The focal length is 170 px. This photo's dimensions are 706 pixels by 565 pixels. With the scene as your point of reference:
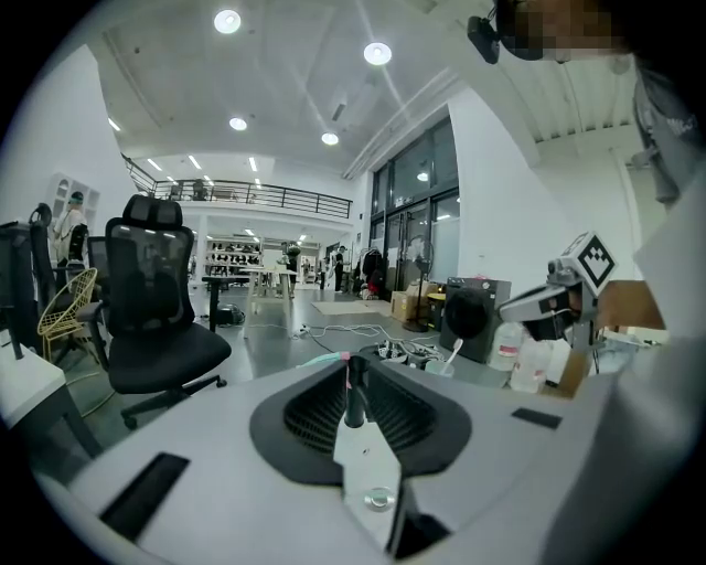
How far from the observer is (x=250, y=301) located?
5.170 feet

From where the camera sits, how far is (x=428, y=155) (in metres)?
3.349

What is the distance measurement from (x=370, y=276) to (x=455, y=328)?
10.453 ft

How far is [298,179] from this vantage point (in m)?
5.497

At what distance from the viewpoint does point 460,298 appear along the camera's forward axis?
164.8cm

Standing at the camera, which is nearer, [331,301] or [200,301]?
[200,301]

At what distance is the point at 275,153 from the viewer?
4.807 metres

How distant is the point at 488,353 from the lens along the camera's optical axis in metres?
1.349

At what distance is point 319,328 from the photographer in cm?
219.6

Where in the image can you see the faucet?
(353, 392)

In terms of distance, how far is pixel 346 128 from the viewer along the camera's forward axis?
13.577 ft

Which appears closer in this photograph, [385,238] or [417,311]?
[417,311]

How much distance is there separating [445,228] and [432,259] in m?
0.688

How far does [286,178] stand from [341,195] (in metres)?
2.213

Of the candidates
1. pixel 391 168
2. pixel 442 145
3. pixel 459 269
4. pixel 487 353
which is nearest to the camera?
pixel 487 353

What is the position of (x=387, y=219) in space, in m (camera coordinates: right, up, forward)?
(0.944, 1.872, 4.725)

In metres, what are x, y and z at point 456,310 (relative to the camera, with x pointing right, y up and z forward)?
(1.116, -0.319, 1.686)

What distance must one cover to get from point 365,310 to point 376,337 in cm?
137.3
